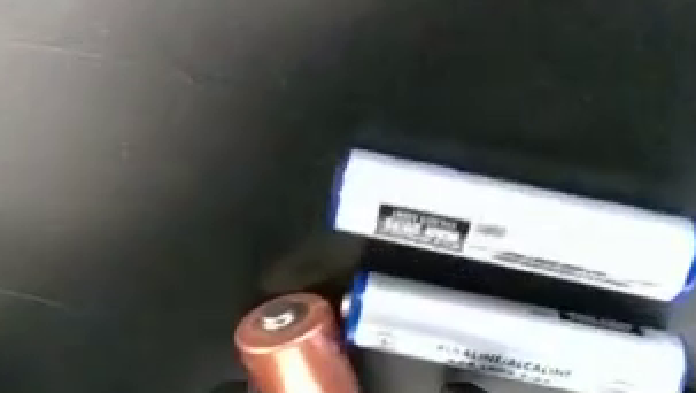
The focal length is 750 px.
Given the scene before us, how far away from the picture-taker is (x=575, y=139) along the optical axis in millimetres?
99

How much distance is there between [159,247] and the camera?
115 mm

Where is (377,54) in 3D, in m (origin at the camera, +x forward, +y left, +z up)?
(0.098, -0.003, 0.018)

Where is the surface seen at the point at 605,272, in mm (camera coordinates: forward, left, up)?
(101, -33, -10)

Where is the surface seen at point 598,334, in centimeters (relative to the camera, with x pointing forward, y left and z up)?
(10.4, -3.4, -1.9)

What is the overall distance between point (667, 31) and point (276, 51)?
0.047 meters

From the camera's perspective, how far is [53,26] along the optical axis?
0.102 meters

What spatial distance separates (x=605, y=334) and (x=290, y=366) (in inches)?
1.70

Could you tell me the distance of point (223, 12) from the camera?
0.323 ft

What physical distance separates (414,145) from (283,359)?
3.4 centimetres

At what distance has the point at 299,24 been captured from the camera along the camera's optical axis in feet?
0.321

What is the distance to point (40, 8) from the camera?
0.101 m

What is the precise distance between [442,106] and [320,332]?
3.4 centimetres

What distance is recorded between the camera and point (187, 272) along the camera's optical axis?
4.57 inches

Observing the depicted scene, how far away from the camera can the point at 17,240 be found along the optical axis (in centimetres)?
11.8

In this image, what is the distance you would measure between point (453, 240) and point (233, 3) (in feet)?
0.139

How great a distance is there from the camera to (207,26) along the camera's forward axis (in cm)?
9.9

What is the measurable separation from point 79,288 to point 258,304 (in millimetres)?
32
